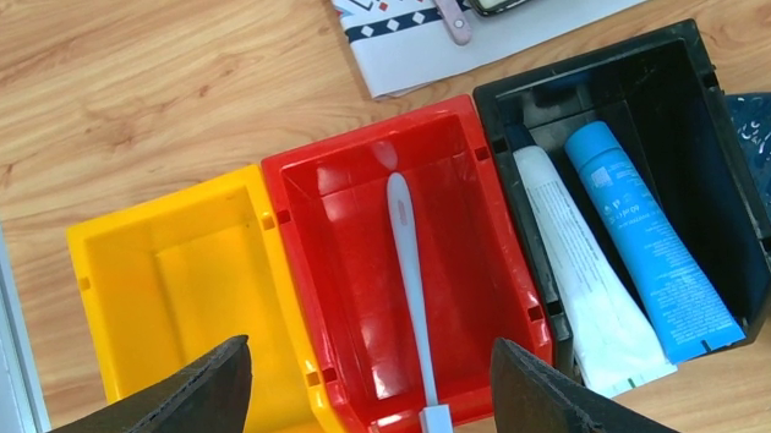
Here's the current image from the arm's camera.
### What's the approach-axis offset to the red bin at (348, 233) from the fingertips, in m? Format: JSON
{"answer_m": 0.173}

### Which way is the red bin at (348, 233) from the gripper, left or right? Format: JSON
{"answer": "left"}

